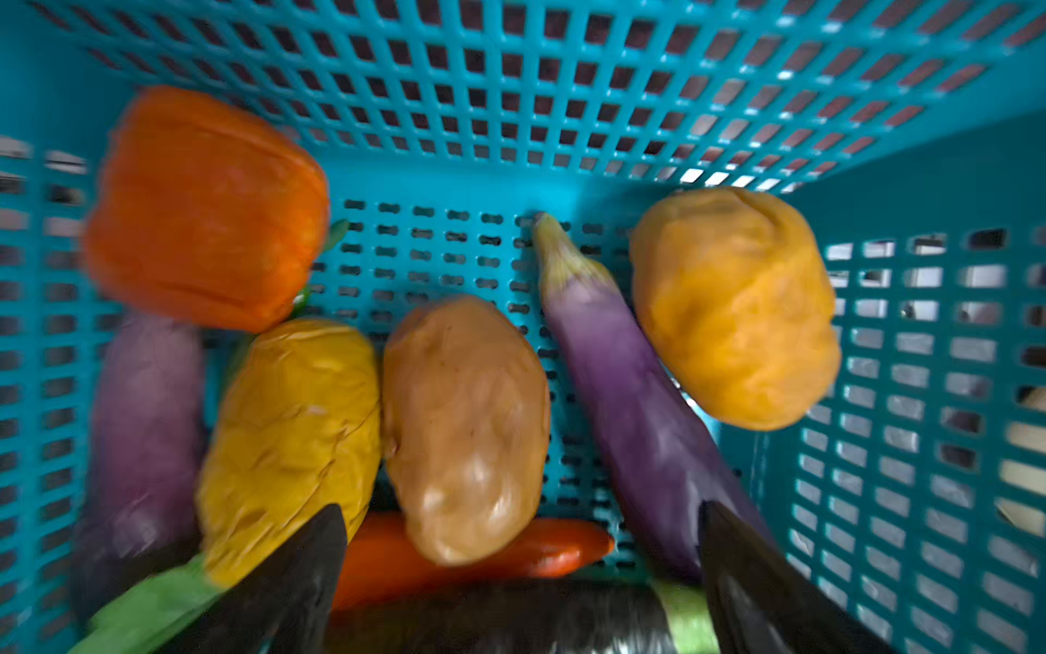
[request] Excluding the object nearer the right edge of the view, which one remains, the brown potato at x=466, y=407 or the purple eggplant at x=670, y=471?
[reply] The brown potato
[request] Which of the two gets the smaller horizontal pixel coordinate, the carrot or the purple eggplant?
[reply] The carrot
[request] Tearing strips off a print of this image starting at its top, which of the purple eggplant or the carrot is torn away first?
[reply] The purple eggplant
